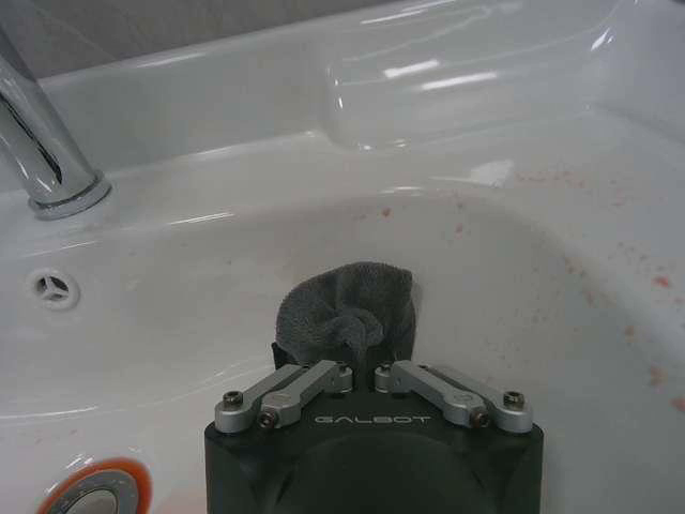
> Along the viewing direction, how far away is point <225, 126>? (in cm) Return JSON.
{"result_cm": 30.8}
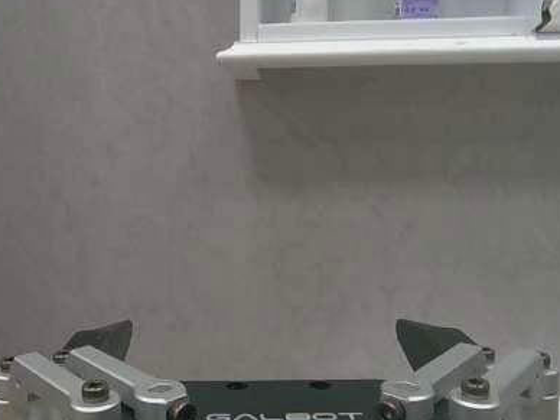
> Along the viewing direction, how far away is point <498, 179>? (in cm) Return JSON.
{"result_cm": 65.0}
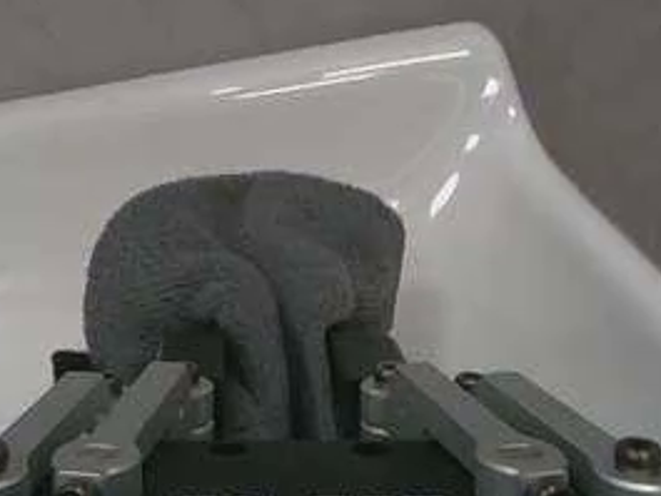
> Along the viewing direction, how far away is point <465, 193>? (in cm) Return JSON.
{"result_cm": 29.1}
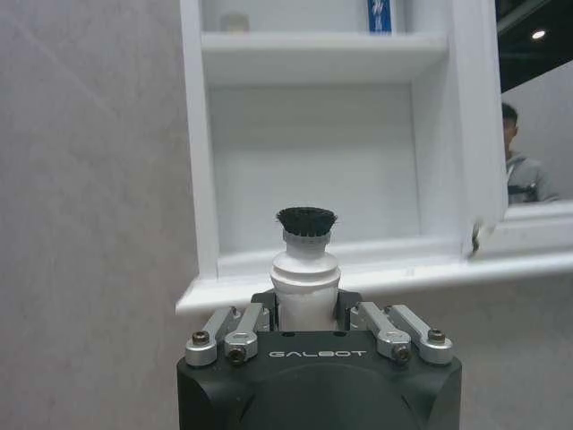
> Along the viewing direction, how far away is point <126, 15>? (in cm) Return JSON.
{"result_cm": 47.8}
